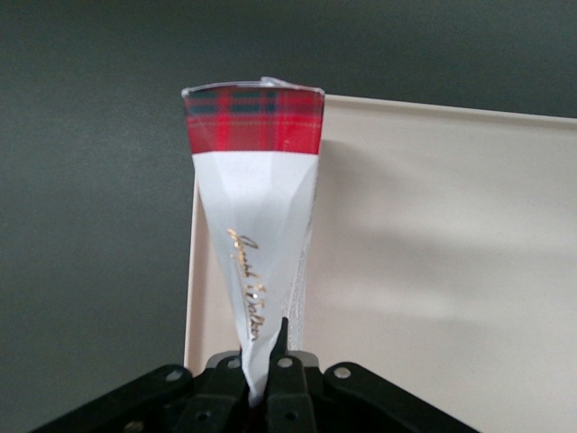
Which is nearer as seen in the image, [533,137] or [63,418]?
[63,418]

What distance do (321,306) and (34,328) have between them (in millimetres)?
206

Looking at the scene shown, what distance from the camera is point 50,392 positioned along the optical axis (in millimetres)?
254

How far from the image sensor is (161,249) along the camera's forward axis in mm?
245

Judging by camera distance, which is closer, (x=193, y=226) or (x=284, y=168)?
(x=284, y=168)

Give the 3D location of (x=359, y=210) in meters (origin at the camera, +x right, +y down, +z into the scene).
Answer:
(0.047, -0.007, 0.243)

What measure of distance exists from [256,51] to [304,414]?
22.0 cm

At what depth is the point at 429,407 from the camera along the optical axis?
0.302 ft

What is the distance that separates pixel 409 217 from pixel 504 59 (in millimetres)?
123

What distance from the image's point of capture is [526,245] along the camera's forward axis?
0.25m

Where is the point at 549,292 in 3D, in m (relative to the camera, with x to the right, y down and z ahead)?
(0.186, 0.052, 0.250)

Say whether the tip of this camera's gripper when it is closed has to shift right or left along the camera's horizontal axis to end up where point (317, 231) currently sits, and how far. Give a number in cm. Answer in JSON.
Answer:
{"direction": "right", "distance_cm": 3.1}

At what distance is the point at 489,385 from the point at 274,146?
0.26 metres

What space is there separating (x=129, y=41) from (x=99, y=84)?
3.5 cm

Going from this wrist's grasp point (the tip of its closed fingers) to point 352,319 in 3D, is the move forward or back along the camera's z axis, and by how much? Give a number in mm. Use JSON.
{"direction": "forward", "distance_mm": 87}

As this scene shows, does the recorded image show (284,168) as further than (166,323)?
No

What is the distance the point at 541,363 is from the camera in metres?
0.26

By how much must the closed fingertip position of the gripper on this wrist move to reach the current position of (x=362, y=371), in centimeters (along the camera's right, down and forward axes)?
(3.5, -0.5, -5.4)

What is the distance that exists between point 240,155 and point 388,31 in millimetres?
183

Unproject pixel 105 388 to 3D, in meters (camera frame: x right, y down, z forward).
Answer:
(-0.136, 0.123, 0.255)

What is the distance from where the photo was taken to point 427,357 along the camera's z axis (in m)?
0.25

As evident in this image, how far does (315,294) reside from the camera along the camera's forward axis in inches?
9.79

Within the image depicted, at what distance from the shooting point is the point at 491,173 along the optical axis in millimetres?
242

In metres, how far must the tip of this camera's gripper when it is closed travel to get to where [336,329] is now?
0.10

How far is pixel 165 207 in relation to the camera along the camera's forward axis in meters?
0.24
